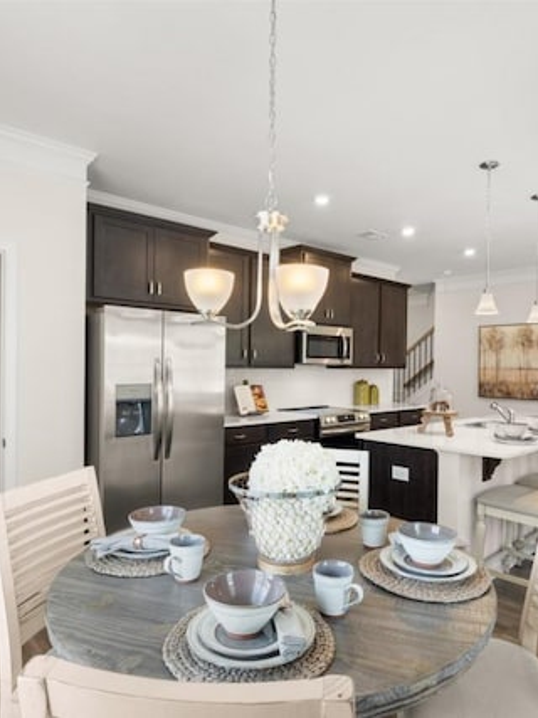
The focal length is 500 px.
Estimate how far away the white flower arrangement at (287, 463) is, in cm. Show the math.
Edge pixels: (248, 471), (339, 472)
True size ≈ 25.4 cm
Size in pixels = √((339 - 248)² + (472 - 471)²) = 91 px
Depth = focal length · true size / size in pixels = 500 · 25.4 / 91 = 139.6 cm
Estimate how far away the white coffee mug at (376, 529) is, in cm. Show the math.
Edge pixels: (374, 509), (374, 549)
True size ≈ 13.1 cm
Size in pixels = 549 - 509 = 40 px
Depth = focal length · true size / size in pixels = 500 · 13.1 / 40 = 163.8 cm
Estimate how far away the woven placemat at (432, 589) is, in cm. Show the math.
Edge pixels: (357, 564), (492, 587)
True size ≈ 37.1 cm
Size in pixels = √((492 - 357)² + (587 - 564)²) = 137 px
Depth = focal length · true size / size in pixels = 500 · 37.1 / 137 = 135.4 cm
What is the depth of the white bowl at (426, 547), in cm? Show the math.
Edge pixels: (395, 539), (456, 539)
True size ≈ 17.2 cm
Size in pixels = 456 - 395 = 61 px
Depth = focal length · true size / size in pixels = 500 · 17.2 / 61 = 141.0 cm
